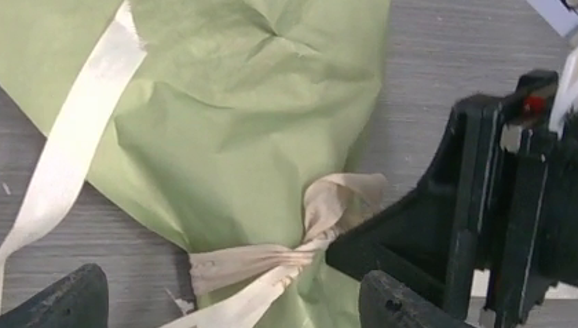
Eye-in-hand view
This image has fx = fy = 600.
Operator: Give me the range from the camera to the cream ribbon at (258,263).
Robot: About 0.288 m
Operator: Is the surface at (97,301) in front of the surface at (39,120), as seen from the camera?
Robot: Yes
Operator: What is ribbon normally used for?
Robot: Tying and decorating gifts or bouquets.
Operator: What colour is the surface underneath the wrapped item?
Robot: The surface is grey.
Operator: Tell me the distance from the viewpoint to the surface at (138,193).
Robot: About 0.306 m
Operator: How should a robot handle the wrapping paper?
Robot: Hold it gently and avoid pulling sharply, so that it doesn't tear or crumple further.
